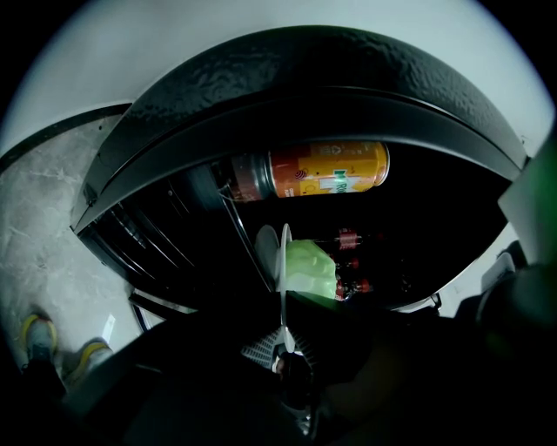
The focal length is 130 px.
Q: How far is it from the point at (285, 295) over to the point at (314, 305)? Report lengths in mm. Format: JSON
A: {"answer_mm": 31}
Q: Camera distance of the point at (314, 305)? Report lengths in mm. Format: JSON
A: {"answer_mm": 67}
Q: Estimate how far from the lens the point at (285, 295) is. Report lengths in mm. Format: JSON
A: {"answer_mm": 92}
